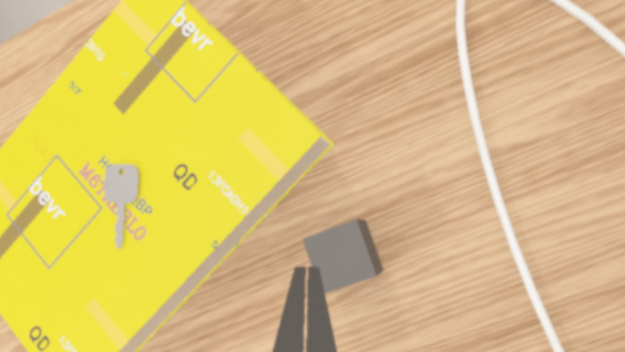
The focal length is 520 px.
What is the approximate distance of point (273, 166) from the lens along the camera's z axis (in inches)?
12.09

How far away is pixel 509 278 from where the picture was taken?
0.301 m

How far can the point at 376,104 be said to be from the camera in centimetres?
33.0

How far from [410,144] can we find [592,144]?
0.335 ft

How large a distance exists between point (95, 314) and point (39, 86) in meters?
0.186

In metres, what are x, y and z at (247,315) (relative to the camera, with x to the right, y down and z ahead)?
(-0.043, 0.093, 0.340)

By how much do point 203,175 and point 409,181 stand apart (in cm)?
12.7

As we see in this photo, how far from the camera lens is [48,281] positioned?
34.0 cm

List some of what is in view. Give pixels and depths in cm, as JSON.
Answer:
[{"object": "block", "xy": [344, 255], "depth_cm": 29.3}, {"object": "key", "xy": [121, 193], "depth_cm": 32.8}, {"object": "book", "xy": [183, 212], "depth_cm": 31.9}]

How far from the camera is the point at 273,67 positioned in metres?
0.351

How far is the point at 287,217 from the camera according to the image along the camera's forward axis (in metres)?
0.339

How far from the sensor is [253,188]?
1.014ft

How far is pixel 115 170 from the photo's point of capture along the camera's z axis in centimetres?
33.1

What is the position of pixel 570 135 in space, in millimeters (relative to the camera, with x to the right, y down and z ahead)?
(149, -23, 300)

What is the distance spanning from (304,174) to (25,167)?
0.629ft
